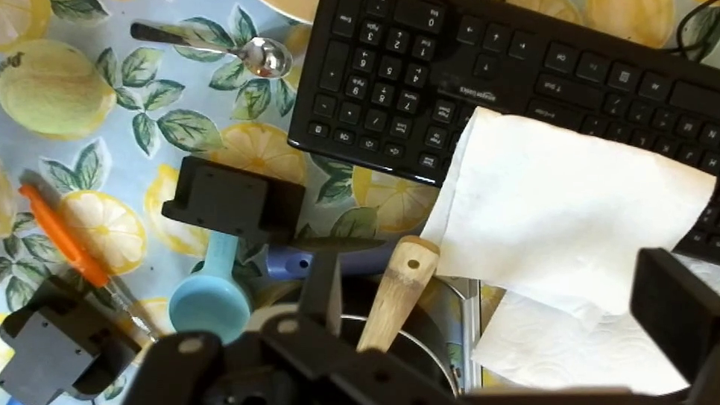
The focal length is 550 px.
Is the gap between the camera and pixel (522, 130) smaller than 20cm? no
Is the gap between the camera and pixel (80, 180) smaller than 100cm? yes
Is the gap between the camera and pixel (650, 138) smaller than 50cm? yes
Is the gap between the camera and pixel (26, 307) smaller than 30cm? no
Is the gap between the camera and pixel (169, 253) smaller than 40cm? no
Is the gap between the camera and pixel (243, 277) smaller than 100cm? yes
